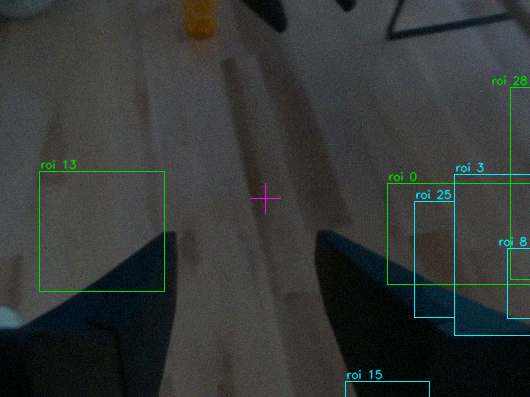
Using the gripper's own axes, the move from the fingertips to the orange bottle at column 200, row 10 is 1.2 inches left, 3.2 inches up and 15.5 inches forward.
